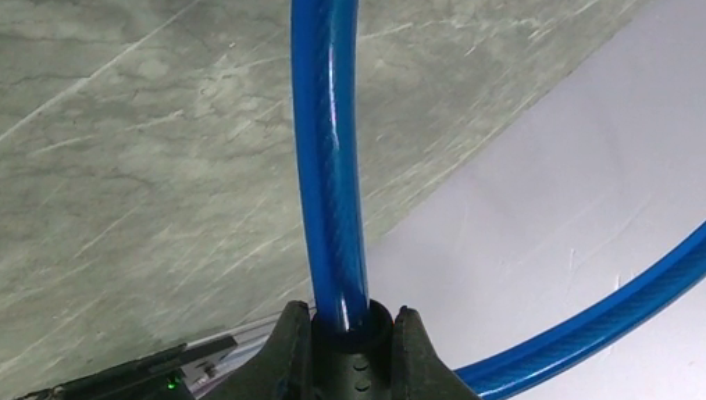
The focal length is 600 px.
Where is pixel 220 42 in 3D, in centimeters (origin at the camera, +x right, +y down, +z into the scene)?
(-3.8, -4.5, 18.0)

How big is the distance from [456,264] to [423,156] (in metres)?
0.228

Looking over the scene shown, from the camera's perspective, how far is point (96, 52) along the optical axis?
0.151 m

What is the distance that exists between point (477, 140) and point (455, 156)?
3.0cm

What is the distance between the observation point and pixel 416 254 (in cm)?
65.8

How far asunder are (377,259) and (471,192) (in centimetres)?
12.9

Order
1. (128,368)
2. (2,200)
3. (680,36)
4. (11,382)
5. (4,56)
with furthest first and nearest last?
(680,36) > (128,368) > (11,382) > (2,200) > (4,56)

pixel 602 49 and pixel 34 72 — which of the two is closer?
pixel 34 72

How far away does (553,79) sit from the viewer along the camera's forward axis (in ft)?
1.751

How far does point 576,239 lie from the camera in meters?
0.600

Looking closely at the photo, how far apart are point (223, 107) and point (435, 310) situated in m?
0.484

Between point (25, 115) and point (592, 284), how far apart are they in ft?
1.825

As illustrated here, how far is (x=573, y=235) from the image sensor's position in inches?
23.64

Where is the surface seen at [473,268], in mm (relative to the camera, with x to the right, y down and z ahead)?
(130, 74, 635)

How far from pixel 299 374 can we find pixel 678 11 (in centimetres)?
61.4

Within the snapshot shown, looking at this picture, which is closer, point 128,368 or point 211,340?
point 128,368

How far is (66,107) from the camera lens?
0.160 m

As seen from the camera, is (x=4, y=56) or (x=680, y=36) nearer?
(x=4, y=56)

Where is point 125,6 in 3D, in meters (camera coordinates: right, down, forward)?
(-0.052, -0.045, 0.146)

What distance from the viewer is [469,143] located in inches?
20.46

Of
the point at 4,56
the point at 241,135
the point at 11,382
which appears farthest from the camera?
the point at 11,382

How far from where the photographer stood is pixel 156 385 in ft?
1.369

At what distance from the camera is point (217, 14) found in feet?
0.554
